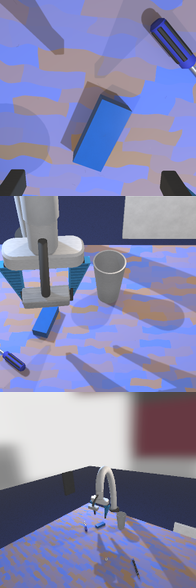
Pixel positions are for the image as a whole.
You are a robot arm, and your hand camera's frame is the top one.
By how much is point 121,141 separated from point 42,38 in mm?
133

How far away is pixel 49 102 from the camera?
19.4 cm

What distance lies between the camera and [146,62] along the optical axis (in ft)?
0.627

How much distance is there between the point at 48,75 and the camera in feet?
0.613

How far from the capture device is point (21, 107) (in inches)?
7.63

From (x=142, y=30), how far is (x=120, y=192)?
18.3cm

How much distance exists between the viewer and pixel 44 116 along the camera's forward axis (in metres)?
0.198

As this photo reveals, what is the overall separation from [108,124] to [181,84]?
3.38 inches

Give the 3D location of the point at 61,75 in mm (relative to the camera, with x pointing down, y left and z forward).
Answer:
(-22, 35, 188)

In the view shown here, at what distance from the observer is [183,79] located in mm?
199

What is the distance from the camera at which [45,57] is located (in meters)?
0.182

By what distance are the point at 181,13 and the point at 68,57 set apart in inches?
4.42

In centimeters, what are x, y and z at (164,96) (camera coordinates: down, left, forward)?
(-0.2, -6.8, 20.2)

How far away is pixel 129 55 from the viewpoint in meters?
0.188
